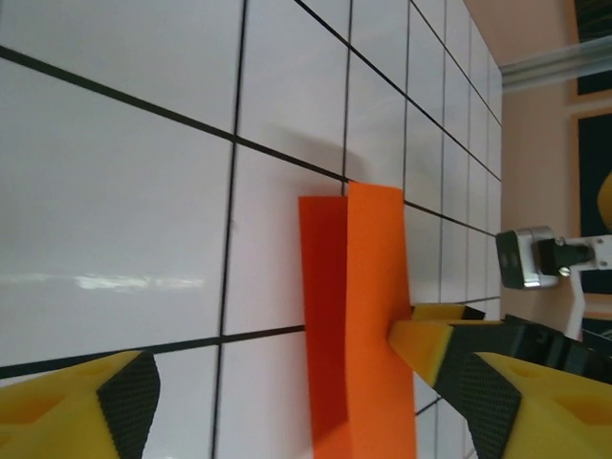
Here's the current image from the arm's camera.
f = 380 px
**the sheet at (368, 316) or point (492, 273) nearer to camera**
the sheet at (368, 316)

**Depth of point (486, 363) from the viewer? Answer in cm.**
8.2 centimeters

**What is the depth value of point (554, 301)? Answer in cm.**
24.6 centimeters

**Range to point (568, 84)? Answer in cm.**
67.2 centimeters

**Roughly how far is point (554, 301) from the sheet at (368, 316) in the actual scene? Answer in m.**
0.130 meters

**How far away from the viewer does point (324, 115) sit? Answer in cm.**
25.2 centimeters

